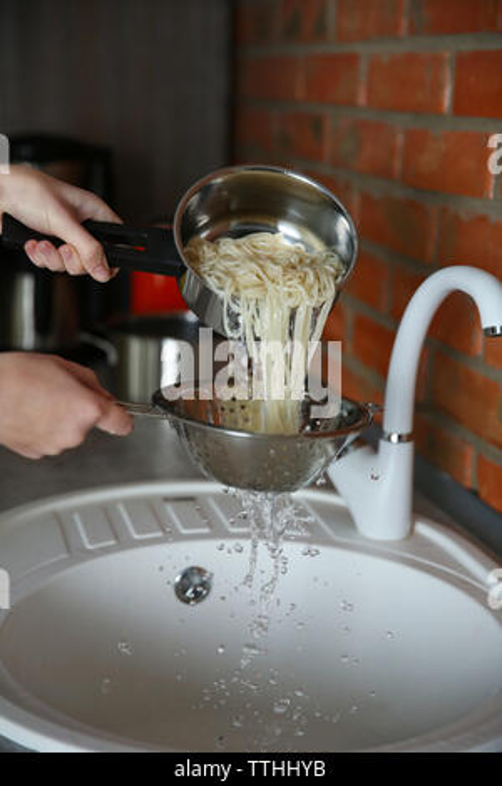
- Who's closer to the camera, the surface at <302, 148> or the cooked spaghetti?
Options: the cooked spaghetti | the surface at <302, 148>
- the cooked spaghetti
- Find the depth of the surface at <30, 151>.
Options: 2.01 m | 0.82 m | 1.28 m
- 2.01 m
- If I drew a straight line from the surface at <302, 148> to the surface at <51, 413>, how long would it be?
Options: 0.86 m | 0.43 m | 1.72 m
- 0.86 m
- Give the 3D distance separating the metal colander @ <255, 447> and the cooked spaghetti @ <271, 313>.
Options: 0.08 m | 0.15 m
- 0.15 m
